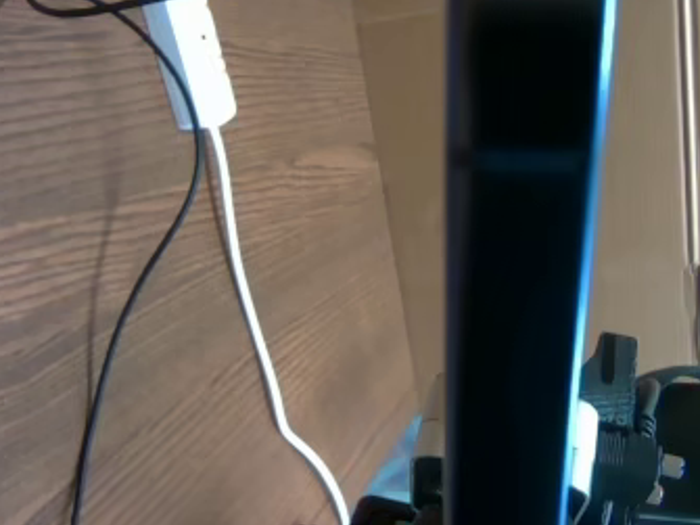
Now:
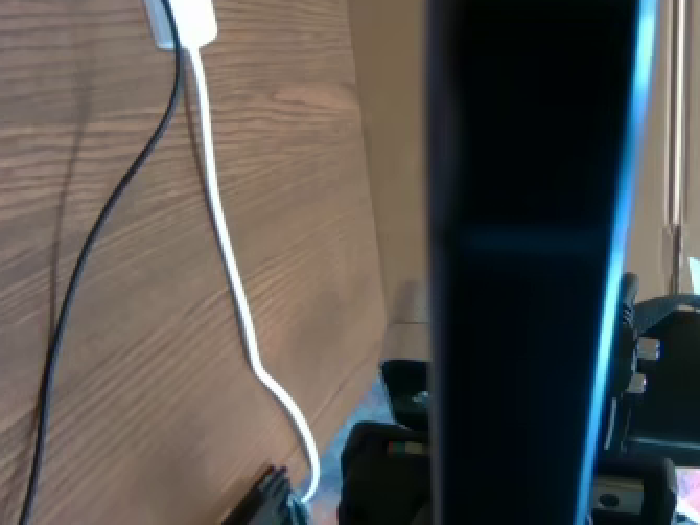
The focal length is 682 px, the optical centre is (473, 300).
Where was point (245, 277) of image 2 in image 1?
[270, 340]
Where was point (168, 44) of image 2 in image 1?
[188, 126]
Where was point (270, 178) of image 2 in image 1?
[292, 243]
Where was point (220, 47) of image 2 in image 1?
[239, 122]
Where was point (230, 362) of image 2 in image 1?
[258, 426]
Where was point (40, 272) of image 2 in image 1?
[72, 353]
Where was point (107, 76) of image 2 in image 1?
[133, 161]
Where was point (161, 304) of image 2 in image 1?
[189, 374]
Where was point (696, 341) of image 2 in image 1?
[698, 415]
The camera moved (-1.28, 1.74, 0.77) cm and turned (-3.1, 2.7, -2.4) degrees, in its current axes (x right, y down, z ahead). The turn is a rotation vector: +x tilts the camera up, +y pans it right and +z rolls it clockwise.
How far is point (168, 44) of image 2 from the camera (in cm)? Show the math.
In image 1: (188, 126)
Lens distortion: small
With the camera's turn undone = (188, 126) rotated by (3.1, -2.7, 2.4) degrees = (153, 69)
Parallax in y = 69 - 44 = 25 px
Pixels from centre = 69 - 300 = -231 px
Depth = (focal length · move down - pixels from centre · move ahead) / parallax = (682 · 1.74 - (-231) · 0.77) / 25 = (1186.68 - (-177.87)) / 25 = 1364.55 / 25 = 54.6 cm
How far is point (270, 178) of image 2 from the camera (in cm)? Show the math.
In image 1: (292, 243)
Lens distortion: small
With the camera's turn undone = (292, 243) rotated by (3.1, -2.7, 2.4) degrees = (259, 196)
Parallax in y = 196 - 178 = 18 px
Pixels from centre = 196 - 300 = -104 px
Depth = (focal length · move down - pixels from centre · move ahead) / parallax = (682 · 1.74 - (-104) · 0.77) / 18 = (1186.68 - (-80.08)) / 18 = 1266.76 / 18 = 70.4 cm
